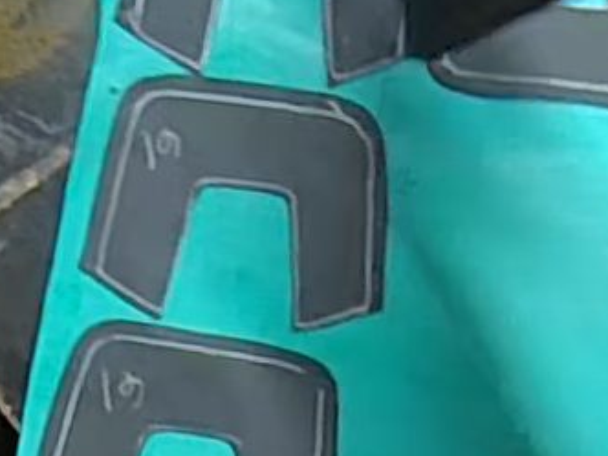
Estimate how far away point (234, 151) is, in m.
0.405
